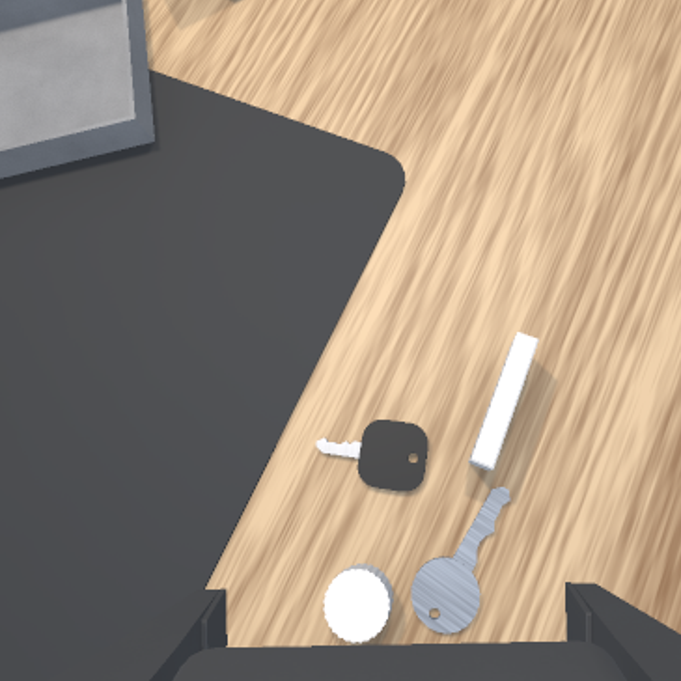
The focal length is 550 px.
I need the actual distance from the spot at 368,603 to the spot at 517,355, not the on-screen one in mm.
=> 103 millimetres
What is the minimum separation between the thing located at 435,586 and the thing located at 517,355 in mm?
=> 7 millimetres
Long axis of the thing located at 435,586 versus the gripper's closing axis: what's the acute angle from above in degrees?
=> 65°
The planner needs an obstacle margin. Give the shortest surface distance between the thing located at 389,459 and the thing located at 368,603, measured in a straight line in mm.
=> 28 millimetres
